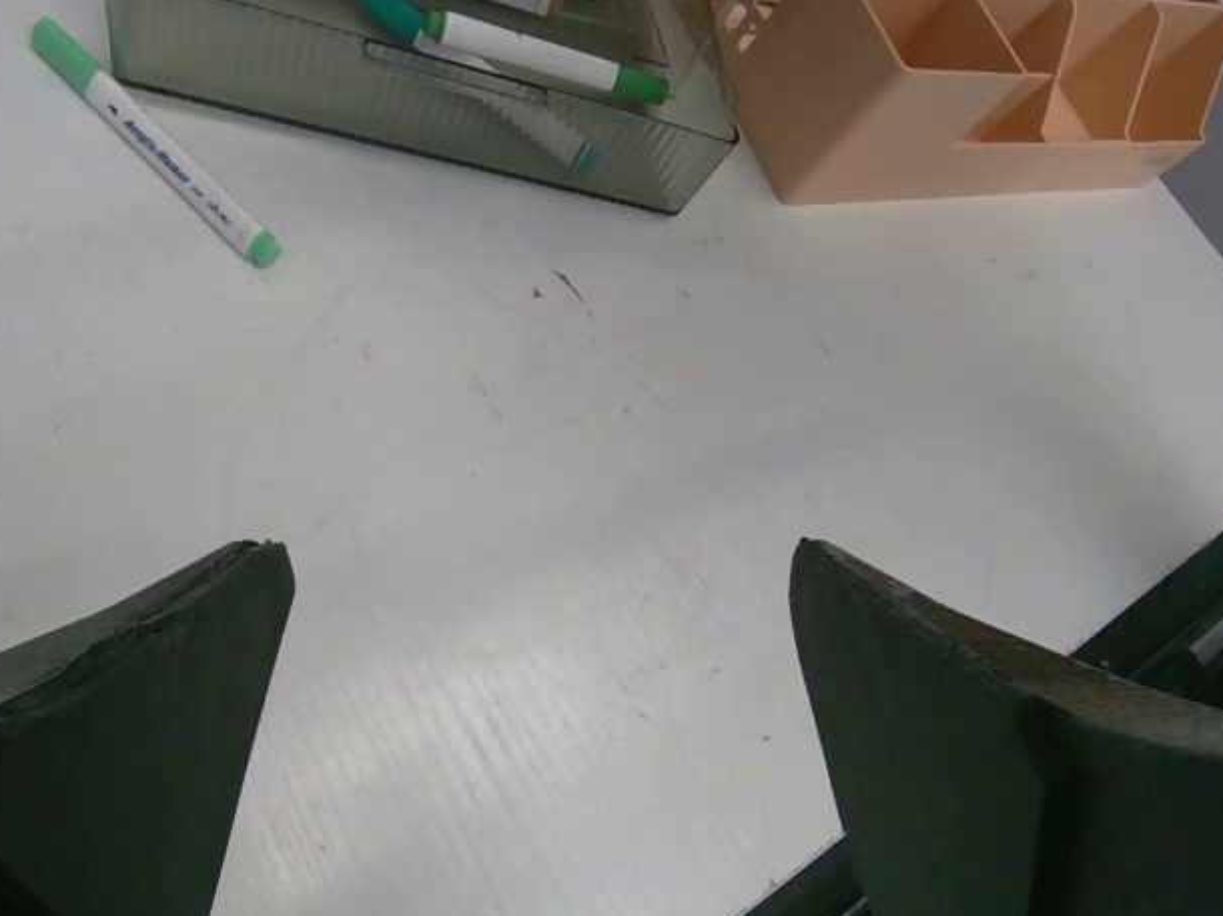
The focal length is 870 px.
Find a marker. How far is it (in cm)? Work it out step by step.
Position in the image: (61, 53)
Edge pixels: (34, 28), (274, 262)
Apparent span = √((274 - 34)² + (262 - 28)²) = 335 px
Physical span ≈ 12.5 cm
Depth = focal length × physical span / apparent span = 870 × 12.5 / 335 = 32.5 cm
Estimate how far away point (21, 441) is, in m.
0.264
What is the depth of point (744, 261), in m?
0.408
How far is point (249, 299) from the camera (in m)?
0.310
